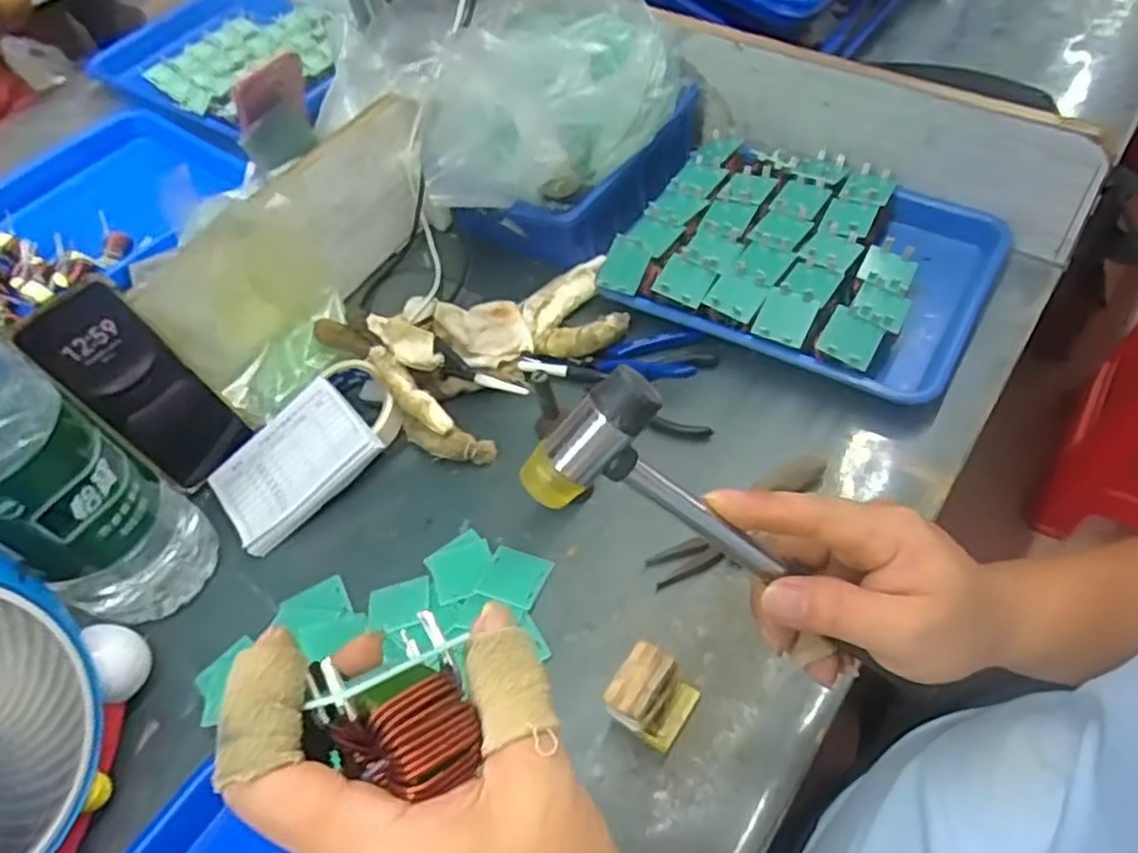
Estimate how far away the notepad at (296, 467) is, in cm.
61.5
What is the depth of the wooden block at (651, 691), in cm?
48.7
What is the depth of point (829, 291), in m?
0.66
